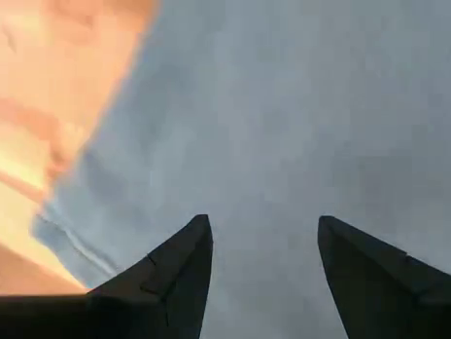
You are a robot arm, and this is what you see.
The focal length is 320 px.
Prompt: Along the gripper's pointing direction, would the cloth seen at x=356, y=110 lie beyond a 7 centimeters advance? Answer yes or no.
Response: No

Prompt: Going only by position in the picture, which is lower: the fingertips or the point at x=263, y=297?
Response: The point at x=263, y=297

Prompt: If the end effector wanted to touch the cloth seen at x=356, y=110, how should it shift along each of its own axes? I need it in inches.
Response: Right: 1.5 inches; up: 1.4 inches; forward: 1.3 inches

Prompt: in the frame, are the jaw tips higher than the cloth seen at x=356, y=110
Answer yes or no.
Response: No

